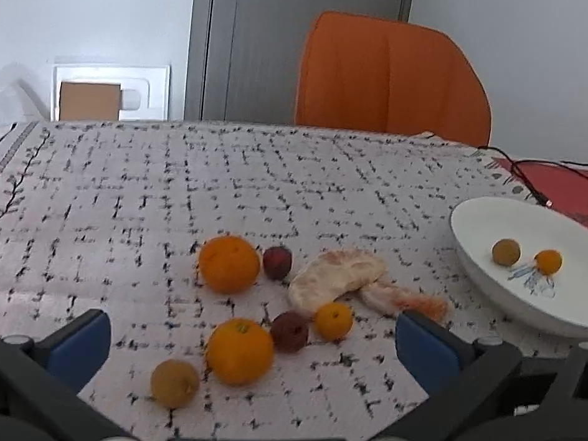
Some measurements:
**Keeping the orange at pixel column 240, row 349 where it is, which way must the white plate at pixel column 587, row 301 be moved to reach it, right or left?
A: right
B: left**
B: left

**Fingers open to 7cm. Is the orange at pixel column 240, row 349 too wide for them?
A: No
B: Yes**
A: No

**Toward the brown fruit at pixel column 278, row 256: must the white plate at pixel column 587, row 301 shift left or right in the frame?
A: right
B: left**
B: left

**From the viewpoint of the camera, is the white plate at pixel column 587, row 301 to the right or left of the brownish round fruit at pixel column 289, row 332?
A: right
B: left**
A: right

**In the image, is the brown fruit at pixel column 278, row 256 down or up with respect to the orange at pixel column 240, row 349?
A: up
B: down**
A: up

**The brownish round fruit at pixel column 289, row 332 doesn't move. Which direction in the frame, up or down, does the brown fruit at pixel column 278, row 256 have to travel to reach it?
A: down
B: up**
A: down

